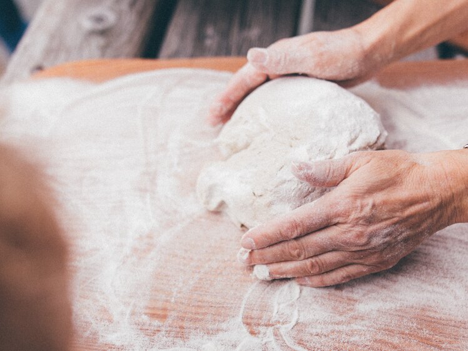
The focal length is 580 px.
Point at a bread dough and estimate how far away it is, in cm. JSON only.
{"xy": [283, 142], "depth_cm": 48.6}
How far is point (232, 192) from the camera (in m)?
0.479
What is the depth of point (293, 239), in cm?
44.9
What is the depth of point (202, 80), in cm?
61.6
